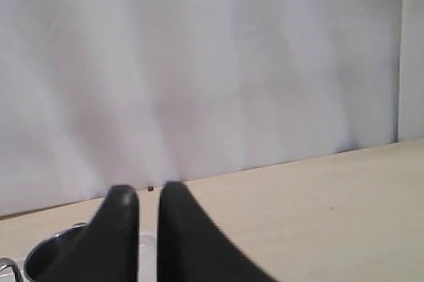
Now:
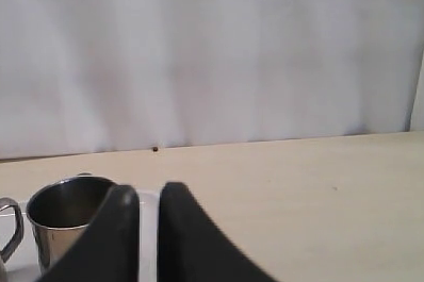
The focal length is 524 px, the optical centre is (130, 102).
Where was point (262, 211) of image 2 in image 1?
[261, 240]
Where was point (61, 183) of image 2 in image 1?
[57, 236]
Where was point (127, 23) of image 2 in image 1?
[107, 69]
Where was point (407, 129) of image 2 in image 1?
[395, 140]
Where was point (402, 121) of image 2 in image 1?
[389, 133]
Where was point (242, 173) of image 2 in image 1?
[238, 204]
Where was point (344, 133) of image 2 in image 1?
[334, 151]
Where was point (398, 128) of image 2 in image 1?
[387, 140]
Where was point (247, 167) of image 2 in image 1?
[243, 197]
